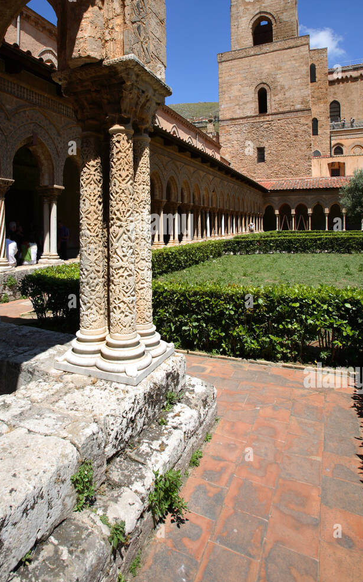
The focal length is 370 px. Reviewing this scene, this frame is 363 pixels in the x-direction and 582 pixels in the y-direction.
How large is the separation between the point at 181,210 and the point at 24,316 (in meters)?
11.7

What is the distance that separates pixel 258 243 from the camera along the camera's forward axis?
2031 cm

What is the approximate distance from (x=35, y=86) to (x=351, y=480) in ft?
31.8

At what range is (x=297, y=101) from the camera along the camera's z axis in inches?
1271

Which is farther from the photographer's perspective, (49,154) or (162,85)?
(49,154)

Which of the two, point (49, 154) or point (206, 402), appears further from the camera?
point (49, 154)

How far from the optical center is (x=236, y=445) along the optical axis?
3.20m

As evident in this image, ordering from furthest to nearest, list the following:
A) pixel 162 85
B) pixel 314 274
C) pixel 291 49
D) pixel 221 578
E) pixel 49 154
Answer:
pixel 291 49, pixel 314 274, pixel 49 154, pixel 162 85, pixel 221 578

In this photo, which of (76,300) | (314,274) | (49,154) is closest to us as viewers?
(76,300)

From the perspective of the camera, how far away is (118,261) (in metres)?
2.91

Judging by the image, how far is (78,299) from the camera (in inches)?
236

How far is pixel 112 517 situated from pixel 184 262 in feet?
36.4

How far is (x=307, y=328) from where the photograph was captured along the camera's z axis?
4842 mm

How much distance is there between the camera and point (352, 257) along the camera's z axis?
668 inches

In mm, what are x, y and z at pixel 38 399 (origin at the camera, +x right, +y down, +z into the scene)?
(-985, 733, 2602)

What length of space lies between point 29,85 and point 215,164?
1174 centimetres

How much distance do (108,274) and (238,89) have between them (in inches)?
1470

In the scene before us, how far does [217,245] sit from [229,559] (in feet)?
51.9

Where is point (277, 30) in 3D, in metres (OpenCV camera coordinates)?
(8.90, -24.09, 32.79)

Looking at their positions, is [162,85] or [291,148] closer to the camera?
[162,85]

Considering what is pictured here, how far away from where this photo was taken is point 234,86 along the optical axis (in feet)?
114

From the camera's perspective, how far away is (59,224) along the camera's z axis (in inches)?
457

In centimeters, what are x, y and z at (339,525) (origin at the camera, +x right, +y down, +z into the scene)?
(93, 138, 244)
